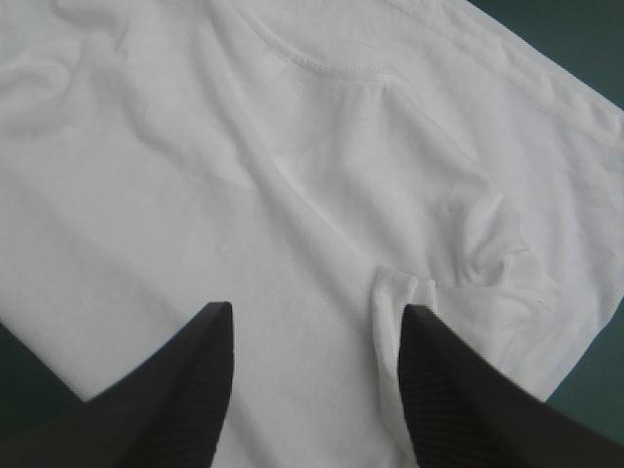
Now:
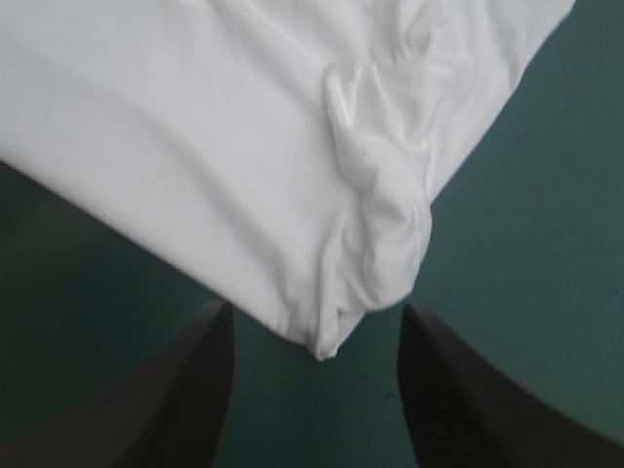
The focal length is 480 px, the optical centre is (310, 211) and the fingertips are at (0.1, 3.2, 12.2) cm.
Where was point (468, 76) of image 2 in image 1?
[547, 313]
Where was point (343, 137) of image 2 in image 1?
[389, 386]
